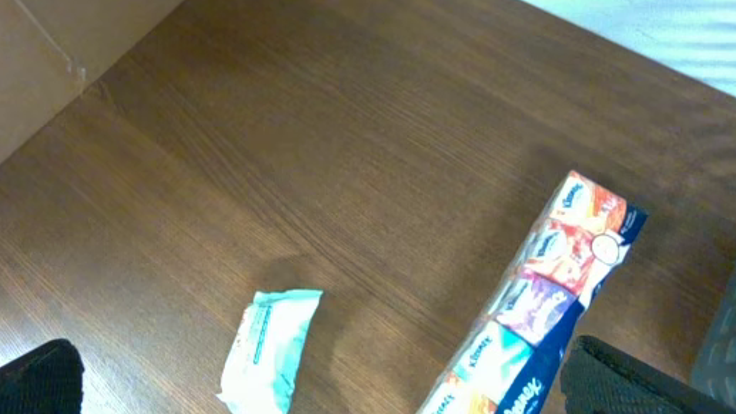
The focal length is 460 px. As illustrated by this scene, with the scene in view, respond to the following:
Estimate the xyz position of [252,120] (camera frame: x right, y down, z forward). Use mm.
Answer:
(-134, -101, 529)

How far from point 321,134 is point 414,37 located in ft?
0.579

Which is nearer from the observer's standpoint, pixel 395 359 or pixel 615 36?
pixel 395 359

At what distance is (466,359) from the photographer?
37.5 centimetres

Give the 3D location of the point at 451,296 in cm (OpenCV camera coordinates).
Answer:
(7.9, 8.5, 44.6)

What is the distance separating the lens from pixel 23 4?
440 millimetres

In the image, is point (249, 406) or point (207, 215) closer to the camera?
point (249, 406)

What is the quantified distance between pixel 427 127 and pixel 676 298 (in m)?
0.290

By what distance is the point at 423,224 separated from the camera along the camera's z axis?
18.71 inches

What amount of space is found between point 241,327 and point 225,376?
42 millimetres

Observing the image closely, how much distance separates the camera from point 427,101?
53.3 centimetres

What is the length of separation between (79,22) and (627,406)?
0.613 metres

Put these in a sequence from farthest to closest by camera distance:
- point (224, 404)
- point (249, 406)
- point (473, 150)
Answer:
point (473, 150) > point (224, 404) > point (249, 406)

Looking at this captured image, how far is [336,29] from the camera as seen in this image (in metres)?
0.579

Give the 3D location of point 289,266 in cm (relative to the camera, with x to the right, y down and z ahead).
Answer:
(-7.9, 6.0, 46.0)

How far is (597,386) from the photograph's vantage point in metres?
0.075

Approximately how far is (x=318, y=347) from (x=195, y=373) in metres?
0.116

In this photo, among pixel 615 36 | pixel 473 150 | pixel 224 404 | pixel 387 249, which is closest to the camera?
pixel 224 404

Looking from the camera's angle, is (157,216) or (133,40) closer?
(157,216)

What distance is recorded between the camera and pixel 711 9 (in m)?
0.475

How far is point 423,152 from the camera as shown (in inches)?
19.98

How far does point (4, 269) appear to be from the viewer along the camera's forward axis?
1.517ft

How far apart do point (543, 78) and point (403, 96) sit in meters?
0.162
